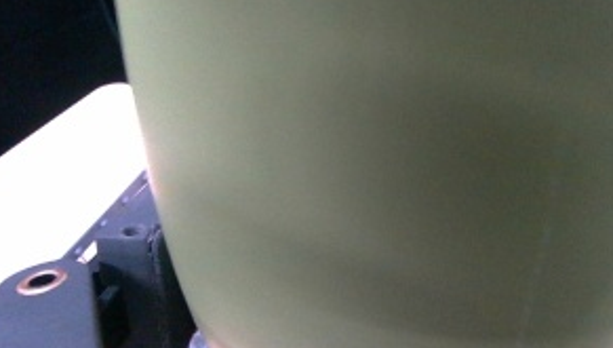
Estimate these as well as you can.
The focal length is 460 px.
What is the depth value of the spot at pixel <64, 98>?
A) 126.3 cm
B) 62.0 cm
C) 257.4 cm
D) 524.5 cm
A
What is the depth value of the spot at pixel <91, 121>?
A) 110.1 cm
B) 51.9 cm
B
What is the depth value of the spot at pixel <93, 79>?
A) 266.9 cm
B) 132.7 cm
B
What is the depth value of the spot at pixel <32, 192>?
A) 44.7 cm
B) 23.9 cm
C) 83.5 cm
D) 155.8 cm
A
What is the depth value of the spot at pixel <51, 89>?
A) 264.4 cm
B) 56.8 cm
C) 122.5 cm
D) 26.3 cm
C
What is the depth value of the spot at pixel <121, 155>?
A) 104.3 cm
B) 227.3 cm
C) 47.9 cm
C
